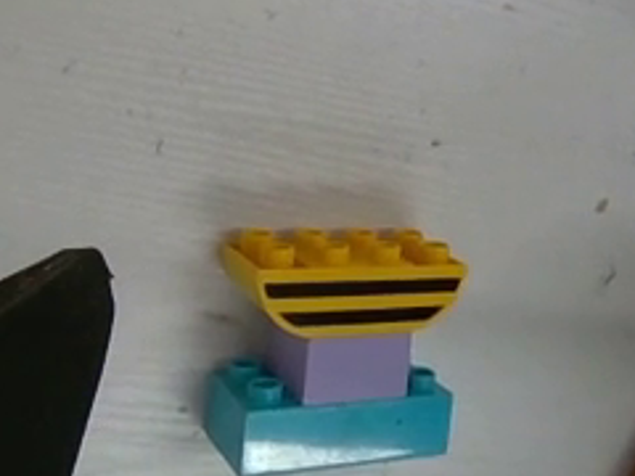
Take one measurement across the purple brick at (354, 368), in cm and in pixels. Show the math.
Real size ≈ 4.0 cm
Edge pixels: (265, 363), (408, 371)
Apparent size = √((408 − 265)² + (371 − 363)²) = 143 px
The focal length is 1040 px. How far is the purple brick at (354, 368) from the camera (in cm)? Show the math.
Distance from the camera = focal length × real size ÷ apparent size = 1040 × 4.0 ÷ 143 = 29.1 cm
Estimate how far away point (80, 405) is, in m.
0.141
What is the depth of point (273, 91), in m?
0.293
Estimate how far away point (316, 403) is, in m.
0.281
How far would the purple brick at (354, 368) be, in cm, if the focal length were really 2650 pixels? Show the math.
Distance from the camera = focal length × real size ÷ apparent size = 2650 × 4.0 ÷ 143 = 74.1 cm
